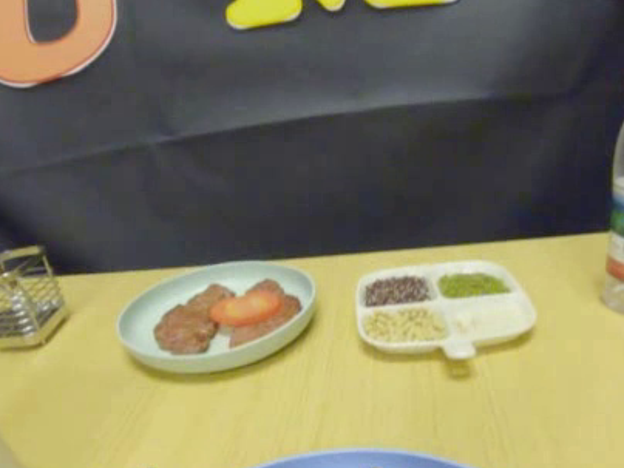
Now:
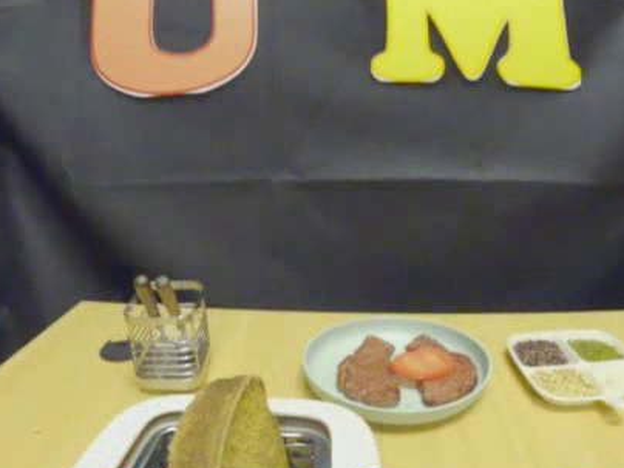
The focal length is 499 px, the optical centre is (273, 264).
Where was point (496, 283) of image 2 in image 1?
[401, 222]
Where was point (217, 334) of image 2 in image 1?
[78, 296]
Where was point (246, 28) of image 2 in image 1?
[106, 5]
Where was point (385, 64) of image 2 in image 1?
[240, 11]
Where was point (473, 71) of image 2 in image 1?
[334, 1]
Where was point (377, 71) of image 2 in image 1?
[233, 20]
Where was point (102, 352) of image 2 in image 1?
out of view
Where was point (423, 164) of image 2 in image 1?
[293, 105]
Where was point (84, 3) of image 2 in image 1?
out of view
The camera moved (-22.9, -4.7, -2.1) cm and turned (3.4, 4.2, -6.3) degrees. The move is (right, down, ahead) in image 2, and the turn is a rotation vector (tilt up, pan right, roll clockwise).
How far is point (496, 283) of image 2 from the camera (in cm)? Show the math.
Match in image 1: (401, 222)
Lens distortion: too large to triangulate
Depth by eye ≈ 77.3 cm
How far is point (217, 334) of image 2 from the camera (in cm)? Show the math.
Match in image 1: (78, 296)
Lens distortion: too large to triangulate
Depth by eye ≈ 63.6 cm
